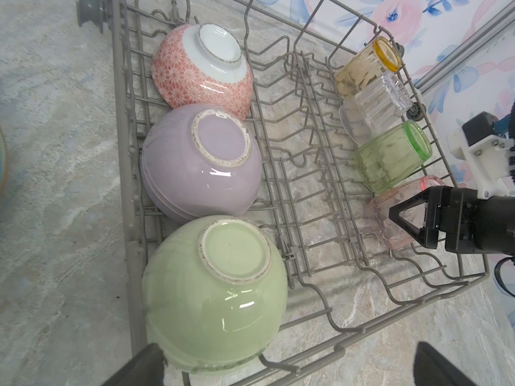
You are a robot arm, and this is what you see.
[request] Give me the side offset to the pink bowl at pixel (201, 66), measured from the fingertips.
[reply] From here, 83 millimetres to the left.
[request] Should you shift left or right to be lined up with the lilac bowl at pixel (201, 161)?
[reply] For the lilac bowl at pixel (201, 161), it's left.
[request] How far to go forward till I'm level with the pink bowl at pixel (201, 66)?
[reply] 230 millimetres or so.
